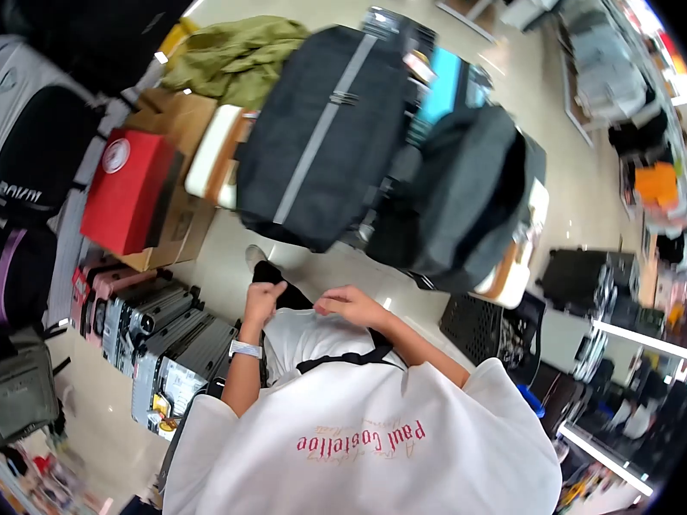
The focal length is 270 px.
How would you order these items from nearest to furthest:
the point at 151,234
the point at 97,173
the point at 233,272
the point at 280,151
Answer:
the point at 280,151 < the point at 97,173 < the point at 151,234 < the point at 233,272

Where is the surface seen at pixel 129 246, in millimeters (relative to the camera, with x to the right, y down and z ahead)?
(-550, -24, 518)

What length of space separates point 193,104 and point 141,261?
56.1 cm

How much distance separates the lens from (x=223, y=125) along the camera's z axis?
28.17 inches

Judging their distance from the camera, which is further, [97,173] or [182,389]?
[182,389]

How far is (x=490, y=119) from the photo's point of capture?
0.468 meters

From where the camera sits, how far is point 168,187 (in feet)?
2.118

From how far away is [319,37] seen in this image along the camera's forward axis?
0.394 meters

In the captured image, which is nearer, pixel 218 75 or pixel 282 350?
pixel 282 350

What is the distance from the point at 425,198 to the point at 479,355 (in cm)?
87.0

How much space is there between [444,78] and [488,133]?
1.442 feet

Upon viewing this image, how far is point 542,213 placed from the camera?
0.722 meters

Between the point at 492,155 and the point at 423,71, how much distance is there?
17.31 inches

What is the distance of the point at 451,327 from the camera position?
128.9 cm

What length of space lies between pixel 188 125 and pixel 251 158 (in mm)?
546

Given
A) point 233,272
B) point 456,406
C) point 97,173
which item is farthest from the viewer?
point 233,272

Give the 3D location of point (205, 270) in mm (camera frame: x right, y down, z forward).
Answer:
(-693, 72, 1209)

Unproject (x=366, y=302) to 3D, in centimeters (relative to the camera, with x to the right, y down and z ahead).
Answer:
(3.9, 7.6, 44.0)

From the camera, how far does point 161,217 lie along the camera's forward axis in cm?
67.1

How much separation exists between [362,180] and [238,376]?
16.14 inches

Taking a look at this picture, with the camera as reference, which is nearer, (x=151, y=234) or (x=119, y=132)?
(x=119, y=132)

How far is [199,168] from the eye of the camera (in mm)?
731

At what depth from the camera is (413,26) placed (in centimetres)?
64.1
